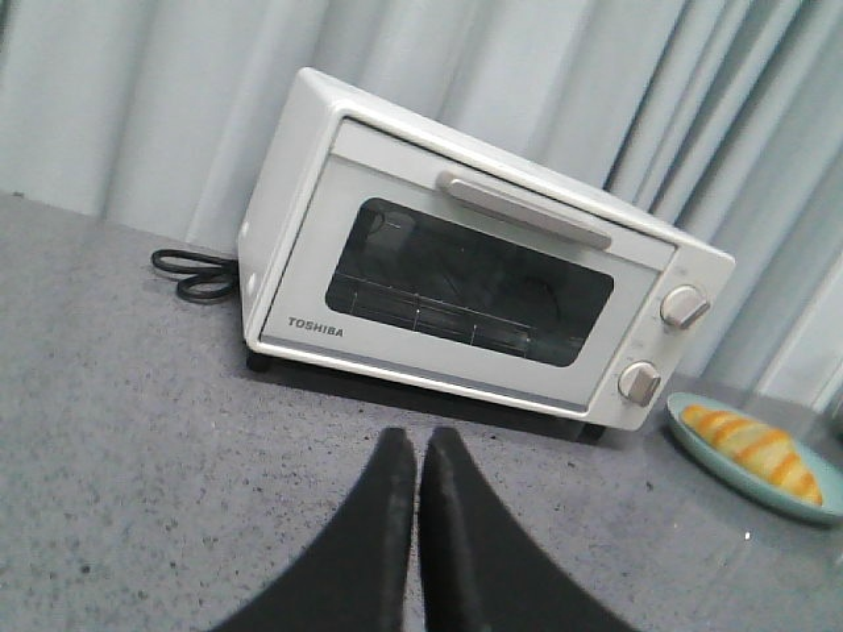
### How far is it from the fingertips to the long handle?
About 347 millimetres from the long handle.

